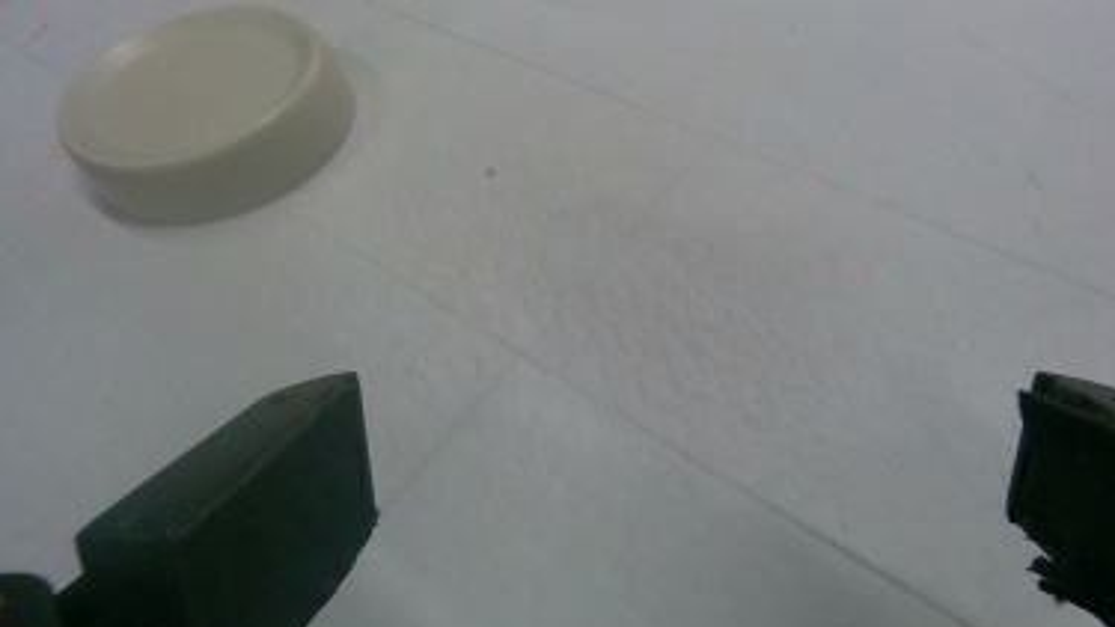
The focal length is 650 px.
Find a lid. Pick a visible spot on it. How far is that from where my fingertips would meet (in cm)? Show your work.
Where the fingertips would meet: pixel (679, 405), depth ≈ 11.2 cm
Lid: pixel (209, 108), depth ≈ 19.3 cm
Forward = object depth - fingertip depth = 19.3 - 11.2 = 8.1 cm
Right of the fingertips ≈ -13.5 cm
Down from the fingertips ≈ -8.3 cm
Straight-line distance = √(forward² + right² + down²) = √(8.1² + (-13.5)² + (-8.3)²) = 17.8 cm
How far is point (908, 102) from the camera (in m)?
0.20
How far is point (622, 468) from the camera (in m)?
0.15
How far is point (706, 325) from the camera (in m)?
0.16
